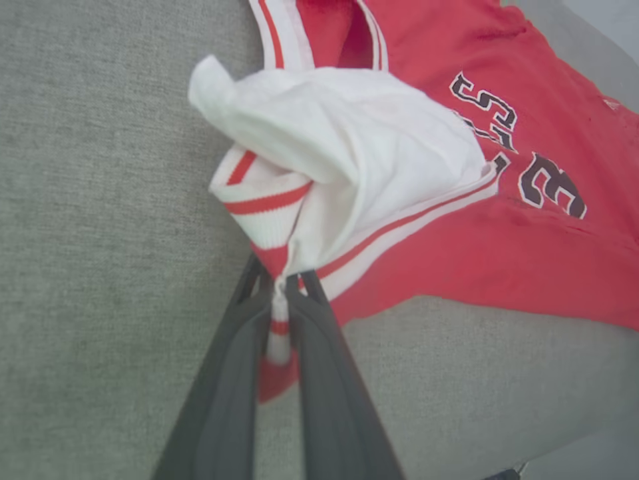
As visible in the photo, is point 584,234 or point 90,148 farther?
point 584,234

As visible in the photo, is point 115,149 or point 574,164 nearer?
point 115,149

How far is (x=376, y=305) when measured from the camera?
0.174 m

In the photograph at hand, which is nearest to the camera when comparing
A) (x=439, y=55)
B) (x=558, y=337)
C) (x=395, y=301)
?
(x=395, y=301)

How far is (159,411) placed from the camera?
122mm

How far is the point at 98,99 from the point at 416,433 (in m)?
0.222

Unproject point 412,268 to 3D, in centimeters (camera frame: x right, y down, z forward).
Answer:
(4.9, 1.5, 18.2)

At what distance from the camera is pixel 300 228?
0.304 feet

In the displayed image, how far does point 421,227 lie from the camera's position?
0.182 metres

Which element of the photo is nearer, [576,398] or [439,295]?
[439,295]

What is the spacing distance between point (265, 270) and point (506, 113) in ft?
0.776

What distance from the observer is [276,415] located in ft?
0.480

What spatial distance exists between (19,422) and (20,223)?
68mm

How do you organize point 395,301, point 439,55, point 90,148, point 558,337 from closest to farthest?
1. point 90,148
2. point 395,301
3. point 439,55
4. point 558,337

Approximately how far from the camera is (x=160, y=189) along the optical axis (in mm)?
128

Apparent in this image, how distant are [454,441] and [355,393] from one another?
17.3 cm

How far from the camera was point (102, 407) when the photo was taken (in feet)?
0.367

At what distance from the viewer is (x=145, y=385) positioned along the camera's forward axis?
120 millimetres

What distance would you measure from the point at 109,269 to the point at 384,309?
13.1cm

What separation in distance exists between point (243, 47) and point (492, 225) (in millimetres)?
181

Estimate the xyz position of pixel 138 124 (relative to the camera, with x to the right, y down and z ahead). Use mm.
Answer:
(-75, -48, 128)

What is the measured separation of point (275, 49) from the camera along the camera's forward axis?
0.483ft

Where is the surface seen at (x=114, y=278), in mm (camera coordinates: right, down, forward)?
(-77, 14, 116)
